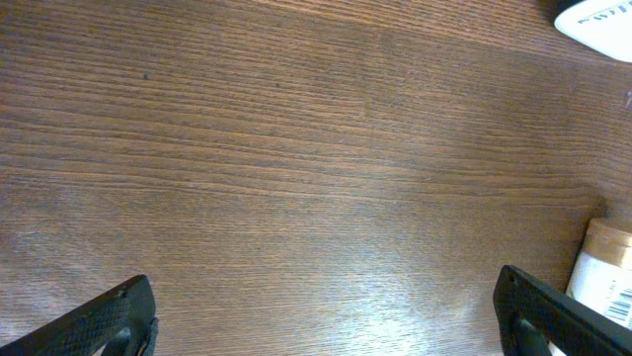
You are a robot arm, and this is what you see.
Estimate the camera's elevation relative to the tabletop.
~7.4 in

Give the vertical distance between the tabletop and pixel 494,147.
~0.0 in

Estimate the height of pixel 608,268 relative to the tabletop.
~0.8 in

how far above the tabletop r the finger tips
~4.1 in

